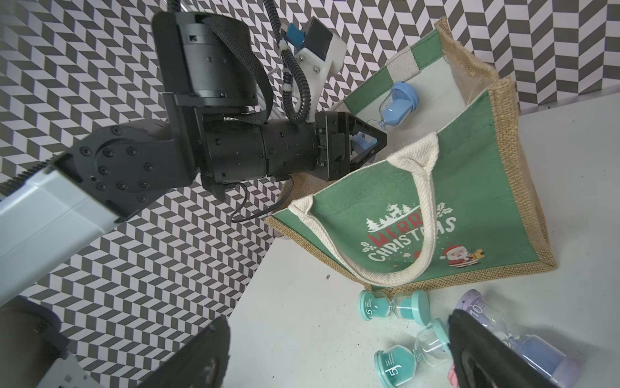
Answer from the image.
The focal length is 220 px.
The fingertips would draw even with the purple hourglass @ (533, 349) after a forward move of 6.8 centimetres.
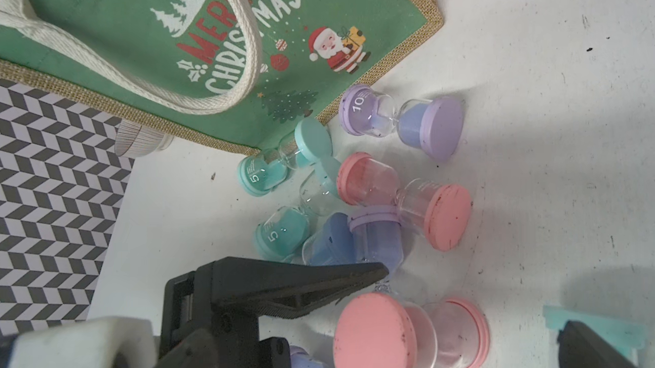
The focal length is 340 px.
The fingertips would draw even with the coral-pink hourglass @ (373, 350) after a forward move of 3.9 centimetres.
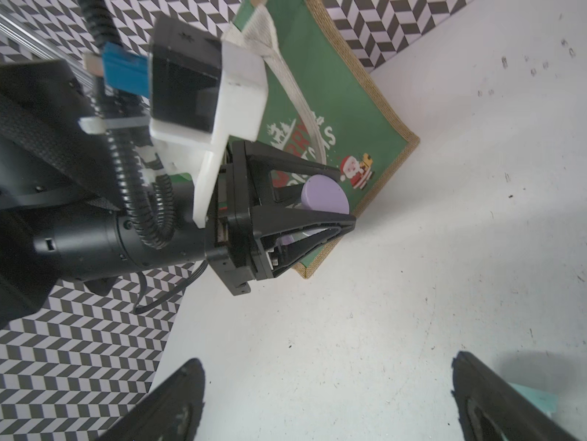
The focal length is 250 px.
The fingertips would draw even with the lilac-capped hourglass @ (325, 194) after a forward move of 12.9 centimetres.
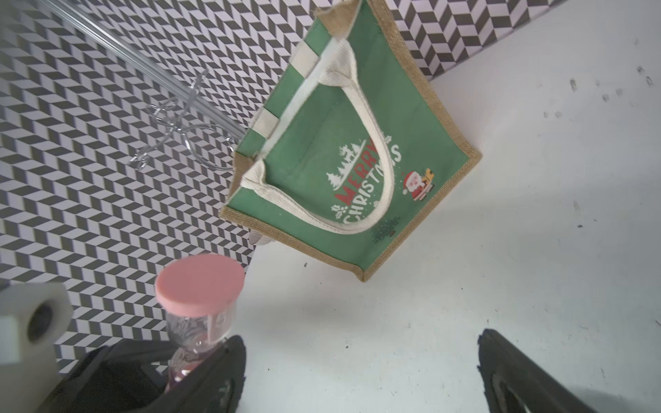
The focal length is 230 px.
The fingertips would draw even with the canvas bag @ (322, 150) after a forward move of 17.9 centimetres.
